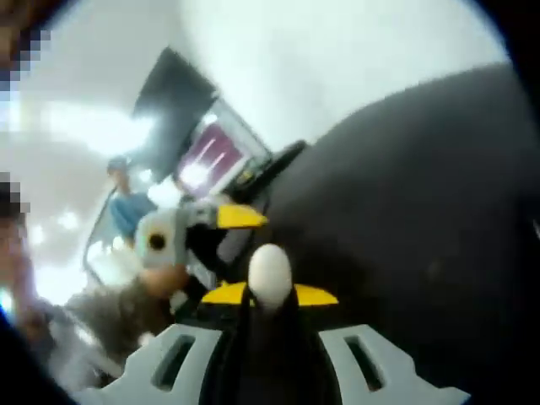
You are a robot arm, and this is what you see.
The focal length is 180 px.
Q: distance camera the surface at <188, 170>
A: Approximately 31.6 inches.
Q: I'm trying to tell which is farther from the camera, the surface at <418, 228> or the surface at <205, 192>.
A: Farther: the surface at <205, 192>
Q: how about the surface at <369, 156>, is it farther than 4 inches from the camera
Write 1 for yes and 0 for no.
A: 1
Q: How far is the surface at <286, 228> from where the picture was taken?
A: Roughly 9.4 inches from the viewpoint.
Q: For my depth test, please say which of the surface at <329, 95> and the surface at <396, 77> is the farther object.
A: the surface at <329, 95>
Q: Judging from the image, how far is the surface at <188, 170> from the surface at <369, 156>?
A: Close to 31.6 inches.
